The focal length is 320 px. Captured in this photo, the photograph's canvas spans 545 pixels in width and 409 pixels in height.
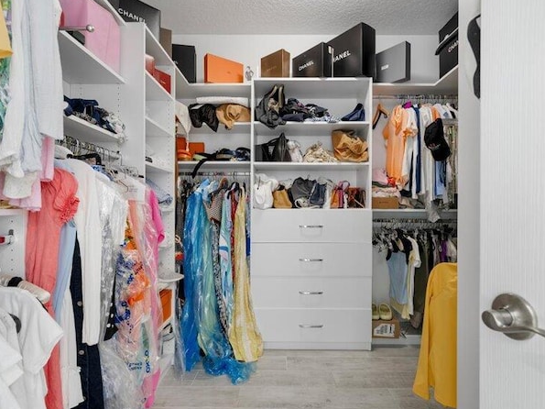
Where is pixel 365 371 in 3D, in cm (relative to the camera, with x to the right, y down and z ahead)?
(62, 112, 214)

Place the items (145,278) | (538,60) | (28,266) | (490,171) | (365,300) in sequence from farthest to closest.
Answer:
(365,300)
(145,278)
(28,266)
(490,171)
(538,60)

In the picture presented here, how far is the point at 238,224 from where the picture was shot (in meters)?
2.41

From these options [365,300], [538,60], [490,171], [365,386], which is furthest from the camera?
[365,300]

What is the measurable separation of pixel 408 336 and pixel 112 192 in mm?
2403

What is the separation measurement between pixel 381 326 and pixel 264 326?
0.93 meters

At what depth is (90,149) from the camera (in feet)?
5.52

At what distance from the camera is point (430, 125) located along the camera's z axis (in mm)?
2345

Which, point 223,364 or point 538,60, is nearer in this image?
point 538,60

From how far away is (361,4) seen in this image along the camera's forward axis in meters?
2.39

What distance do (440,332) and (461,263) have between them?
33cm

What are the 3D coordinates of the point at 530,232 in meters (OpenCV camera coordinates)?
(0.42, 0.05, 0.52)

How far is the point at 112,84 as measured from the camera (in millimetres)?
1803

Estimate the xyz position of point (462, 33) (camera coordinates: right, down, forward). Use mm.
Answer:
(567, -510, 970)

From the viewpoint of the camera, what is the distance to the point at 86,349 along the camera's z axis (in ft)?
4.00

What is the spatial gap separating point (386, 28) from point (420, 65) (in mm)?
432

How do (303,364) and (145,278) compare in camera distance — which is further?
(303,364)

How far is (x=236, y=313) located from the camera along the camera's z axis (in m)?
2.37

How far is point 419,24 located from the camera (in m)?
2.63

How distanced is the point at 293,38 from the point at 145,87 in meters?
1.50

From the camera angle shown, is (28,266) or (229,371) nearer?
(28,266)

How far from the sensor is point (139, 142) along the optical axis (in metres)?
1.79

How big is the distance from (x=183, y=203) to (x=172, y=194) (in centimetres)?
25
